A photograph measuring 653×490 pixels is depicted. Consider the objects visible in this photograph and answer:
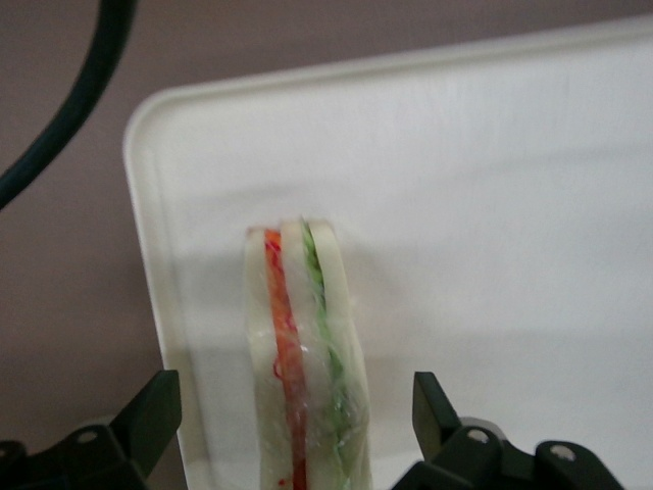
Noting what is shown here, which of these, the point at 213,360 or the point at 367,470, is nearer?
the point at 367,470

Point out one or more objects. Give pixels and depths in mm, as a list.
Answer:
- tray (490,204): 210 mm

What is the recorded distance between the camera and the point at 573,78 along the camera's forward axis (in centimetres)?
19.5

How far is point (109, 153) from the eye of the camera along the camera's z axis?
0.228m

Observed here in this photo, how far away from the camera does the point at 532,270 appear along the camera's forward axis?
214 mm

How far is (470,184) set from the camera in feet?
0.685

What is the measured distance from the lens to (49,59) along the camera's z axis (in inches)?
8.74

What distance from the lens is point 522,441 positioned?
231 millimetres

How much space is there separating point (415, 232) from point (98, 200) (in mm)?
186

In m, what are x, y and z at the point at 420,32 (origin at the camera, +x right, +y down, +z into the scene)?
(0.046, -0.110, 0.199)

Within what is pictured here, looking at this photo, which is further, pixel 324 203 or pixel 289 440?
pixel 324 203

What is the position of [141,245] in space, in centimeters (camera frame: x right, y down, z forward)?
(-10.7, -0.3, 22.5)

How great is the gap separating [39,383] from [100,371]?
0.151ft

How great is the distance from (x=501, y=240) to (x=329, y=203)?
9.5 centimetres

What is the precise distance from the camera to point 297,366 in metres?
0.180

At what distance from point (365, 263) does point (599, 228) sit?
0.407ft

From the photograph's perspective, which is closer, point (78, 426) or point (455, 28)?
point (455, 28)

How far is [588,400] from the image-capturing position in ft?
0.732
